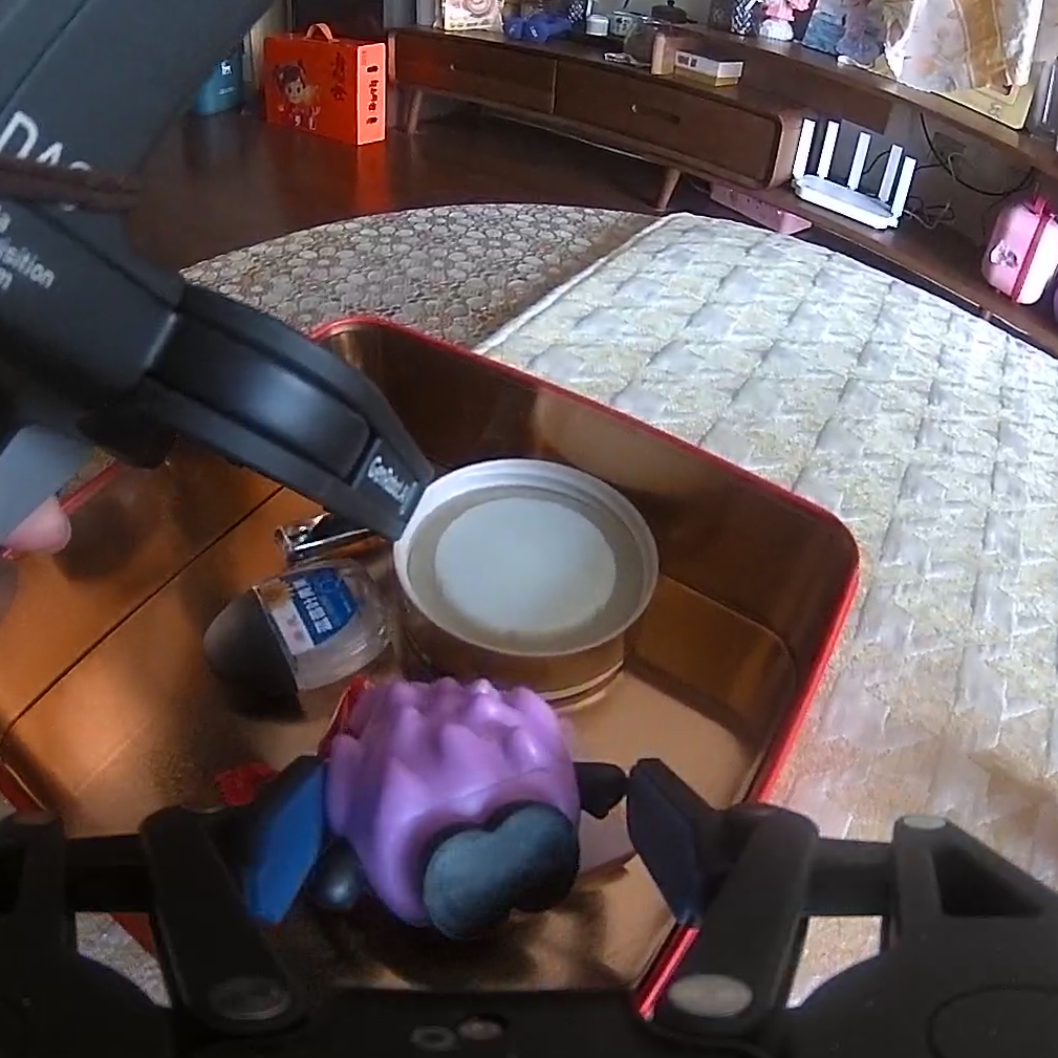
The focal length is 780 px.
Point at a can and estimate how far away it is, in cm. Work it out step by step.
Position in the image: (526, 589)
Opposite edges: (396, 542), (647, 607)
Apparent size = √((647 − 396)² + (607 − 542)²) = 259 px
True size ≈ 7.3 cm
Distance from the camera = focal length × true size ÷ apparent size = 780 × 7.3 ÷ 259 = 22.0 cm
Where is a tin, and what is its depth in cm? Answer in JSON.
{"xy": [815, 547], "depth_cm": 20.0}
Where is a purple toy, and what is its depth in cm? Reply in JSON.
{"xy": [458, 789], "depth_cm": 12.5}
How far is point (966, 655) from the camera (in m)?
0.243
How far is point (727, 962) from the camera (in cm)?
6.1
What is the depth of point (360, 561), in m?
0.236
